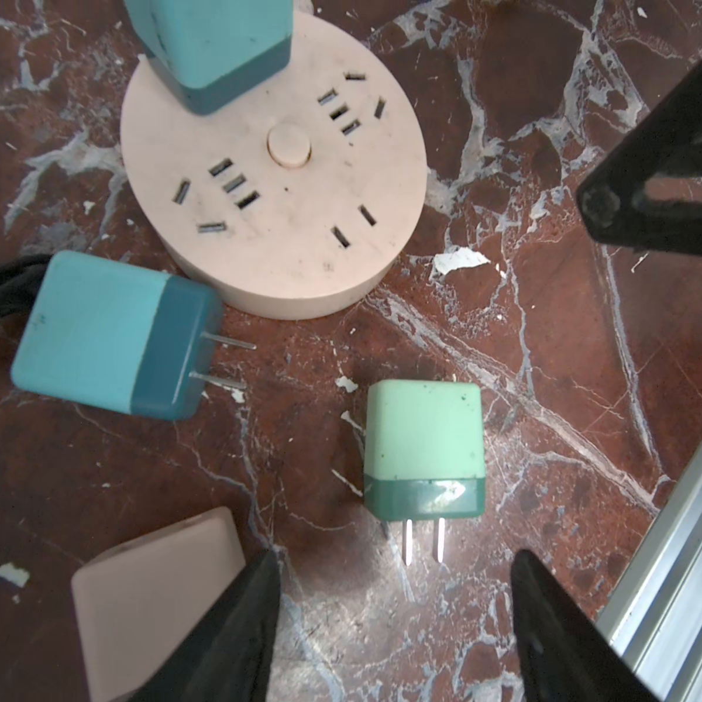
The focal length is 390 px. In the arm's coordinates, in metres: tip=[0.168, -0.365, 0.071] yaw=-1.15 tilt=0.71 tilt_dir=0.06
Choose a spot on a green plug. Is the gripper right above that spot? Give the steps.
Green plug: pixel (423, 449)
Where the gripper would land: (349, 519)
Offset right in the picture ≈ 0.020 m
Offset up in the picture ≈ 0.026 m
Picture right, in the arm's axes = (cos(yaw), sin(yaw)) = (cos(-1.15), sin(-1.15)) = (0.408, -0.913)
Picture up, in the arm's axes = (-sin(yaw), cos(yaw)) = (0.913, 0.408)
Move = offset right × picture right + offset up × picture up = 0.020 × (0.408, -0.913) + 0.026 × (0.913, 0.408) = (0.032, -0.008) m
Goal = tip + move = (0.168, -0.365) + (0.032, -0.008) = (0.200, -0.373) m
Length of the move = √(0.032² + (-0.008)²) = 0.033 m
Lined up (within 0.02 m)? 0.033 ≥ 0.02, so no
